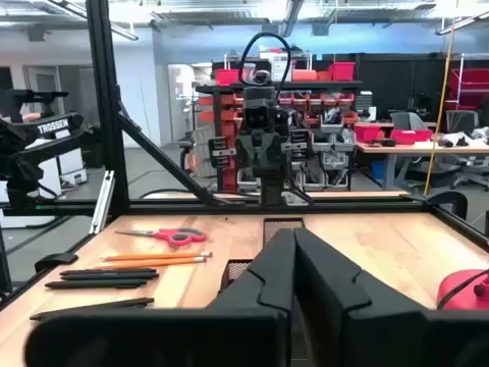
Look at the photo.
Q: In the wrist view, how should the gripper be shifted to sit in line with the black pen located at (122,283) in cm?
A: 20.7 cm to the left, 24.2 cm down
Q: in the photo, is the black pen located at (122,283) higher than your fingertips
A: no
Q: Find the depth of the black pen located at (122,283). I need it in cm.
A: 46.9 cm
